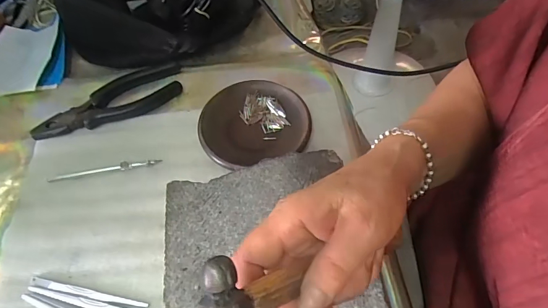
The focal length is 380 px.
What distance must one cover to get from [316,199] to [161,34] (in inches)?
13.16

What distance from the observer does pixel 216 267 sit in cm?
18.1

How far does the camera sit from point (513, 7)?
0.880ft

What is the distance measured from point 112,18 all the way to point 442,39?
43.49 inches

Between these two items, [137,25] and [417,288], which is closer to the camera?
[417,288]

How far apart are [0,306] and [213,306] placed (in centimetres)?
23.9

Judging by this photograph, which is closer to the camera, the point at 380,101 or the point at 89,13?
the point at 89,13

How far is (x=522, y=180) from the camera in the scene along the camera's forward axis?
0.696 feet

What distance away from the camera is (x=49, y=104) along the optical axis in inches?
16.75

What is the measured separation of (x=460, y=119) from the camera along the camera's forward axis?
29.2cm

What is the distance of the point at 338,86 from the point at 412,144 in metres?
0.197

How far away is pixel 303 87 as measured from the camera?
17.15 inches

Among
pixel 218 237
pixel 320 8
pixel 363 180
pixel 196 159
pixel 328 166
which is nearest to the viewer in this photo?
pixel 363 180

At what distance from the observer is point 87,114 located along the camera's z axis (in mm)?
406

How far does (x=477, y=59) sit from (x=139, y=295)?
33.3 cm

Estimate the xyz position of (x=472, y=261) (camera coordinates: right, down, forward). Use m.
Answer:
(0.160, 0.087, 0.309)

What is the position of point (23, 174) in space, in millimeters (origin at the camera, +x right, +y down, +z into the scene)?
(-250, 21, 381)

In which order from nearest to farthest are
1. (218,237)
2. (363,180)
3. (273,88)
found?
(363,180) < (218,237) < (273,88)

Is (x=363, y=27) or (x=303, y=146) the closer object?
(x=303, y=146)

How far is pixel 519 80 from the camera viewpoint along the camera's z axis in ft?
0.855

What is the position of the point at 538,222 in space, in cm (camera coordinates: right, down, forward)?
(13.8, 3.6, 19.9)

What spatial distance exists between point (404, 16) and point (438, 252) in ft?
3.960

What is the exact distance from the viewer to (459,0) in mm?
1415
